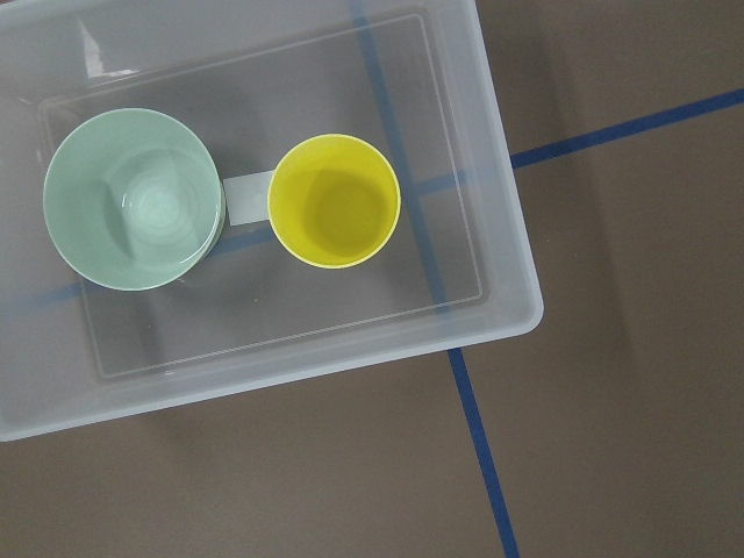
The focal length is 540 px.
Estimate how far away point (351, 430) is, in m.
0.39
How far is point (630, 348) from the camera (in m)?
0.38
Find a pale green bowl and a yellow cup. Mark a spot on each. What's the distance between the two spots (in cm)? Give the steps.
Pale green bowl: at (133, 186), depth ~ 39.8 cm
Yellow cup: at (334, 191), depth ~ 38.6 cm
Difference across the image ~ 14.9 cm
Depth difference = 39.8 - 38.6 = 1.2 cm
Straight-line distance = sqrt(difference across the image**2 + depth difference**2) = sqrt(14.9**2 + 1.2**2) = 14.9 cm
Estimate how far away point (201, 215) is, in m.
0.40
